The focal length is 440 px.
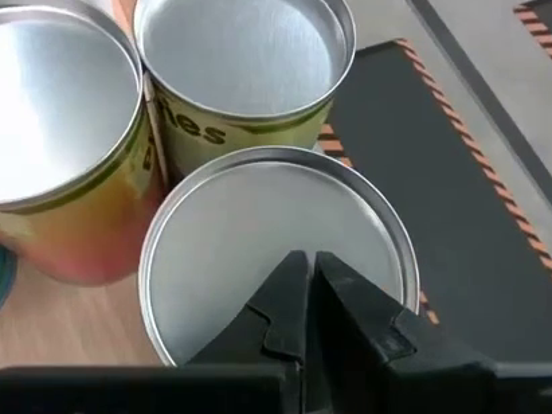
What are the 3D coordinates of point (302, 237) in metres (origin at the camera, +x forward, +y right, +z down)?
(0.116, 0.007, 0.008)

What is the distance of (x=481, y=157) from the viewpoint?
1.40 m

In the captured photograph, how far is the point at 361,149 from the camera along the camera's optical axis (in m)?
1.36

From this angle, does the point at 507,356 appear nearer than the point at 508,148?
Yes

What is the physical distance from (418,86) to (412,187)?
0.39 m

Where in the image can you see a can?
[273,265]

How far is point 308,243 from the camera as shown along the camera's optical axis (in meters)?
0.12

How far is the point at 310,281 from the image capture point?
0.308 feet

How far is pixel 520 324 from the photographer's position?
3.952ft

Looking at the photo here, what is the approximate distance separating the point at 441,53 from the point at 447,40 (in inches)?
2.83

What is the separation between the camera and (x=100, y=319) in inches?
7.26

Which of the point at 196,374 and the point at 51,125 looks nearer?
the point at 196,374

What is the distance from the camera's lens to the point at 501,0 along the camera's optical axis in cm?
171.0

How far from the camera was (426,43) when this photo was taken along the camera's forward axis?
1.57 m

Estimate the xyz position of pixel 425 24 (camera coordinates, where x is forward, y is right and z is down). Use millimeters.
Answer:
(1608, 553, -676)

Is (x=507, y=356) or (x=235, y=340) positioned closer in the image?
(x=235, y=340)

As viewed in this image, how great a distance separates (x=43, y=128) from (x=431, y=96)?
153.1cm

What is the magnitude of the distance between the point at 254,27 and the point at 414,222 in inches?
48.35
